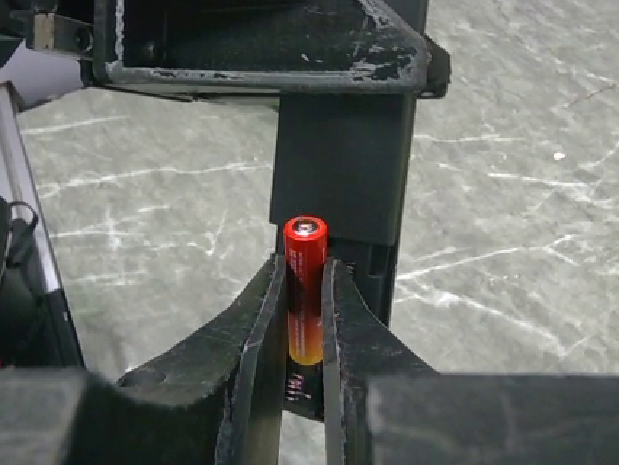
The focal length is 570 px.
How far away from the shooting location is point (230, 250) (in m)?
0.479

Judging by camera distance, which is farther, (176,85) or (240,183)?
(240,183)

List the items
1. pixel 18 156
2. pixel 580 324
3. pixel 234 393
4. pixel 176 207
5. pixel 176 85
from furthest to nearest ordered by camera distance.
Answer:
pixel 18 156 > pixel 176 207 > pixel 580 324 > pixel 176 85 > pixel 234 393

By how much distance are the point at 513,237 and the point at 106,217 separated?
1.144 ft

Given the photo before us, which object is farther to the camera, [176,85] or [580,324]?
[580,324]

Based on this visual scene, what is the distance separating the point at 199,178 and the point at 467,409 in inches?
19.99

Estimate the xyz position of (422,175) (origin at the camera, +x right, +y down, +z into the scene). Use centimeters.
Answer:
(10.1, -5.1, 50.7)

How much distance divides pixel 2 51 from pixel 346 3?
6.72 inches

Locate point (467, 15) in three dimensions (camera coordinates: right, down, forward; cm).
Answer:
(17.8, -24.5, 62.8)

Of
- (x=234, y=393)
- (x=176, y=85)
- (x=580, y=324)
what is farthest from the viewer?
(x=580, y=324)

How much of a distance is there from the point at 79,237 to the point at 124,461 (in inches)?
19.48

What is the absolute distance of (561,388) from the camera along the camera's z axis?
0.034 metres

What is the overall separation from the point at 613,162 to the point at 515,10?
0.232 metres

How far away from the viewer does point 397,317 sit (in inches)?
17.06

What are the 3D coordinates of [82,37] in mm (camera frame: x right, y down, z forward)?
(-62, -53, 154)

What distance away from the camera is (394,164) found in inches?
5.86

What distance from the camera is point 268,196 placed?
1.663ft

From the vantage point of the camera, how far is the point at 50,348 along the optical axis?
43.6 centimetres

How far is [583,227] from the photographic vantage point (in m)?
0.463

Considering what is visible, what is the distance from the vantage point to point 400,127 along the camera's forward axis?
14.7cm

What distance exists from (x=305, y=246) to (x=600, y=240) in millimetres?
397

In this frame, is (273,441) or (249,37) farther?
(249,37)

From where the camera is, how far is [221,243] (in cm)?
48.3
